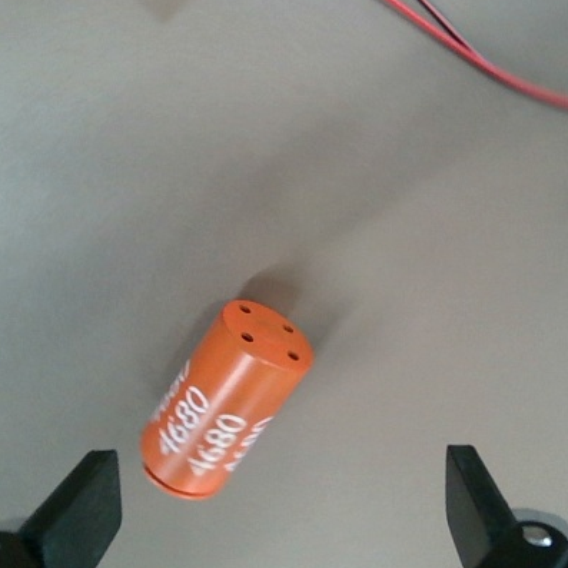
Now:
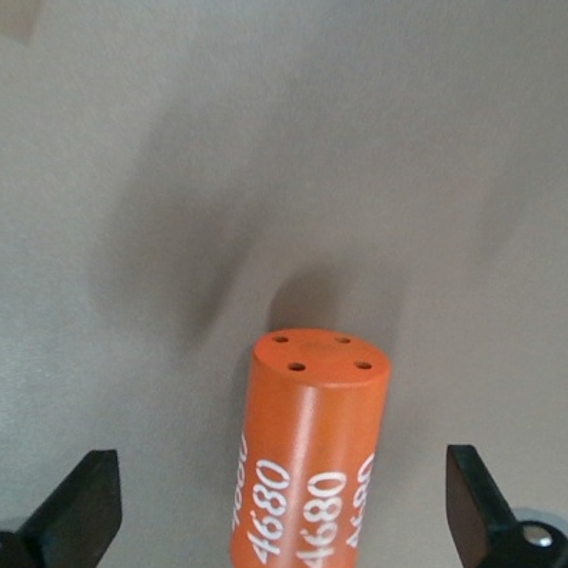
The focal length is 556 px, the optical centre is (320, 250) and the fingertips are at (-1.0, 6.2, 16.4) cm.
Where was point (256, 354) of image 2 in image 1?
[223, 313]
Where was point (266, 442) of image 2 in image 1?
[202, 376]
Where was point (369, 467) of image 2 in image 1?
[265, 424]
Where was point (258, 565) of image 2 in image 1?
[157, 453]
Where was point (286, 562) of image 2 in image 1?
[179, 460]
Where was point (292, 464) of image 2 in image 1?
[213, 400]
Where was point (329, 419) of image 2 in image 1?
[252, 383]
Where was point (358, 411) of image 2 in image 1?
[274, 386]
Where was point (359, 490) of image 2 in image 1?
[250, 436]
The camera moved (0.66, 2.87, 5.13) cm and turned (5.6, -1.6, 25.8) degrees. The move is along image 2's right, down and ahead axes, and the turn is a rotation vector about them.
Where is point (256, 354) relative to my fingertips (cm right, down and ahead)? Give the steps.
Match in image 1: (223, 313)
Lens distortion: small
Without the rotation = (223, 313) rotated by (-5.6, 1.6, -25.8) degrees = (286, 400)
Shift in y = 400 − 354 = 46 px
Pixels from centre = 400 − 250 = 150 px
Depth = (focal length × move down − pixels from centre × move ahead) ÷ shift = (556 × 2.87 − 150 × 5.13) ÷ 46 = (1595.72 − 769.5) ÷ 46 = 826.22 ÷ 46 = 18.0 cm
Right of the camera = (x − centre x) × depth ÷ focal length = (256 − 320) × 18.0 ÷ 556 = -2.1 cm
Down from the camera = (y − centre y) × depth ÷ focal length = (354 − 250) × 18.0 ÷ 556 = 3.4 cm
From the fingertips = (right, down, depth) − fingertips = (-2.1, 3.4, 18.0) − (-1.0, 6.2, 16.4) = (-1.1, -2.8, 1.6) cm
Is that point where the fingertips would close? no
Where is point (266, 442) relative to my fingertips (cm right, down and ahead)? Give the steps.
Match in image 1: (202, 376)
Lens distortion: small
Without the rotation = (202, 376) rotated by (-5.6, 1.6, -25.8) degrees = (295, 469)
Shift in x = 295 − 266 = 29 px
Pixels from centre = 295 − 320 = -25 px
Depth = (focal length × move right − pixels from centre × move ahead) ÷ shift = (556 × 0.66 − (-25) × 5.13) ÷ 29 = (366.96 − (-128.25)) ÷ 29 = 495.21 ÷ 29 = 17.1 cm
Right of the camera = (x − centre x) × depth ÷ focal length = (266 − 320) × 17.1 ÷ 556 = -1.7 cm
Down from the camera = (y − centre y) × depth ÷ focal length = (442 − 250) × 17.1 ÷ 556 = 5.9 cm
From the fingertips = (right, down, depth) − fingertips = (-1.7, 5.9, 17.1) − (-1.0, 6.2, 16.4) = (-0.7, -0.3, 0.7) cm
Is that point where the fingertips would close? maybe
